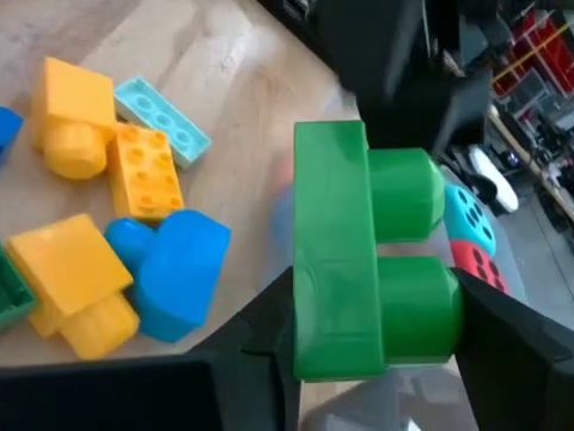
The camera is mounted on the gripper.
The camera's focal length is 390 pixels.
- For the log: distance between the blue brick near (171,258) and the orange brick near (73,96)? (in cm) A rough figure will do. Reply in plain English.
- Close to 10 cm.
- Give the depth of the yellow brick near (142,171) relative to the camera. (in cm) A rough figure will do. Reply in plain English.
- Looks like 21 cm.
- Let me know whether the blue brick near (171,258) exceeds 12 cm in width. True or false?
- False
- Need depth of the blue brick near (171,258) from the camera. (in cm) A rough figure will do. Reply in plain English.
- Somewhere near 19 cm.
